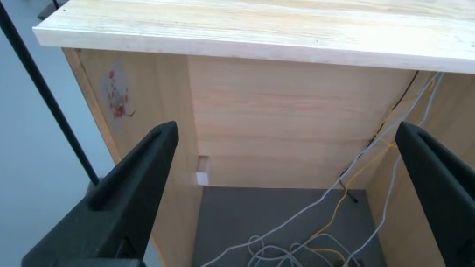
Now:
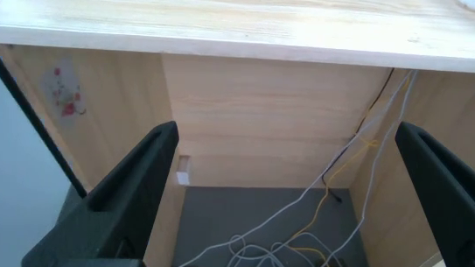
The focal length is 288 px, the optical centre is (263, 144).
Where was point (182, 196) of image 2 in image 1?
[199, 196]
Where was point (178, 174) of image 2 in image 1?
[197, 174]
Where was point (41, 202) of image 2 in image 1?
[60, 202]
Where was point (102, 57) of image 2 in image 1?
[145, 59]
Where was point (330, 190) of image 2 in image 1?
[348, 191]
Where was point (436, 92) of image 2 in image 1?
[463, 94]
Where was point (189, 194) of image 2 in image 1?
[207, 195]
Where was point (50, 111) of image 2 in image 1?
[104, 114]
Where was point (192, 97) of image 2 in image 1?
[216, 98]
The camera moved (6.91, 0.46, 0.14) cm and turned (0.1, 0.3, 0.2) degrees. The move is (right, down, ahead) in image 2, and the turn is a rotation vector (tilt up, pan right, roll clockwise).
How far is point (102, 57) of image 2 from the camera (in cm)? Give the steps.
In image 1: (145, 59)
Lens distortion: small
With the camera's turn undone = (145, 59) rotated by (-0.1, -0.3, -0.2) degrees = (143, 60)
Parallax in x = 143 - 102 = 41 px
Pixels from centre = 143 - 263 = -120 px
Depth = (focal length × move right - pixels from centre × move ahead) / parallax = (288 × 6.91 - (-120) × 0.14) / 41 = (1990.08 - (-16.8)) / 41 = 2006.88 / 41 = 48.9 cm
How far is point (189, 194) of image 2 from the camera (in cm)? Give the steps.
In image 1: (207, 195)
Lens distortion: small
With the camera's turn undone = (207, 195) rotated by (-0.1, -0.3, -0.2) degrees = (206, 196)
Parallax in x = 206 - 189 = 17 px
Pixels from centre = 206 - 263 = -57 px
Depth = (focal length × move right - pixels from centre × move ahead) / parallax = (288 × 6.91 - (-57) × 0.14) / 17 = (1990.08 - (-7.98)) / 17 = 1998.06 / 17 = 117.5 cm
